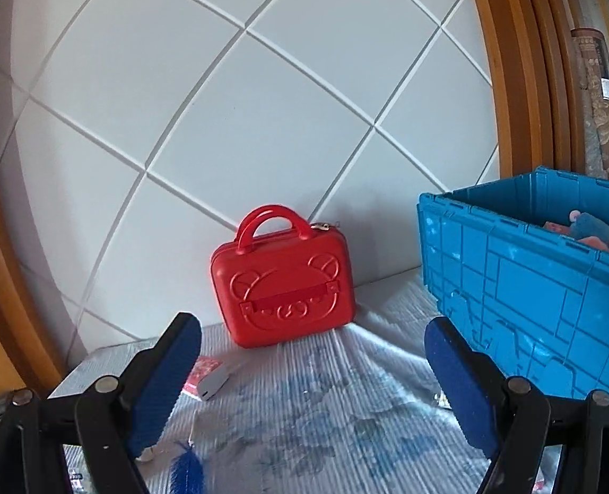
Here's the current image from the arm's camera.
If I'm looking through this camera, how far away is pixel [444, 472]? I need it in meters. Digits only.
0.350

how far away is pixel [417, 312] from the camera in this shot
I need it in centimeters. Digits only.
74.0

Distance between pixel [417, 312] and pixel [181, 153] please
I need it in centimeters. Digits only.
67.9

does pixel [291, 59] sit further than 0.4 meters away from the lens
Yes

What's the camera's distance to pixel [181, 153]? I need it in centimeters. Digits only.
70.7

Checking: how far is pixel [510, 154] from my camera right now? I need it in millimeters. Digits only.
837

